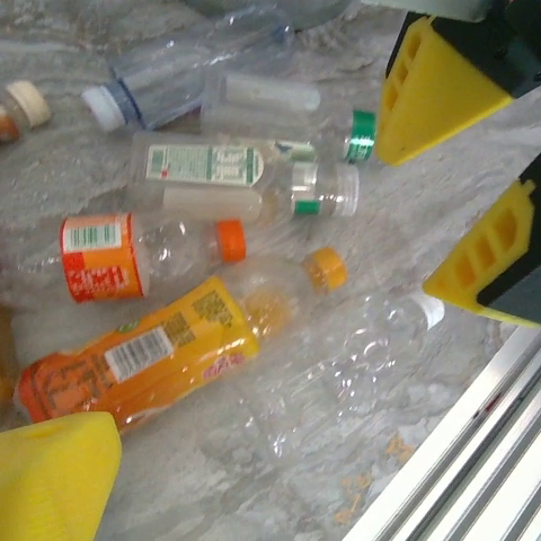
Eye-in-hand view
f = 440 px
Looking at the gripper, you'd find the white cap at (97, 98) off to the left in this shot.
Gripper direction (vertical, image) to get closer to the white cap at (97, 98): up.
In this shot, the vertical image direction of the yellow-orange label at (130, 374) with respect to the white cap at (97, 98) is down.
Side of the gripper the yellow-orange label is on (as seen in the image): left
